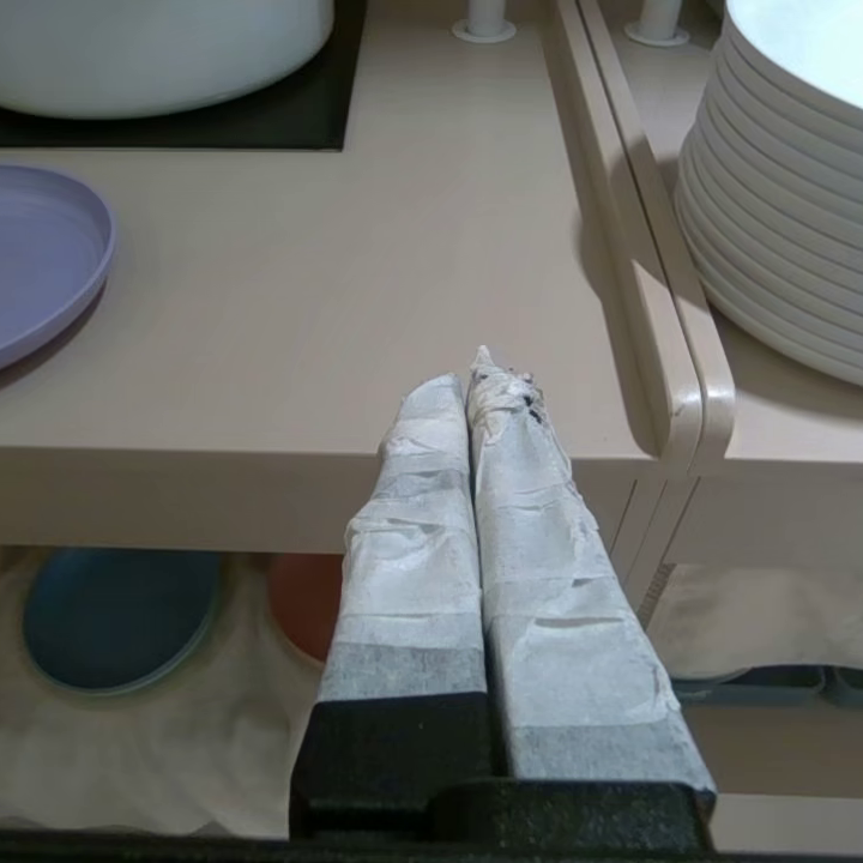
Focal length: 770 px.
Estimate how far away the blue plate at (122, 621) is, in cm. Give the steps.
True span ≈ 17.6 cm
Opposite edges: (23, 621), (210, 621)
Span in pixels = 210 - 23 = 187 px
Distance from the camera = focal length * true span / span in pixels = 770 * 17.6 / 187 = 72.5 cm
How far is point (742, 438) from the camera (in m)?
0.331
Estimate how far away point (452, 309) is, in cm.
37.3
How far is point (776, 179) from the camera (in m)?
0.320
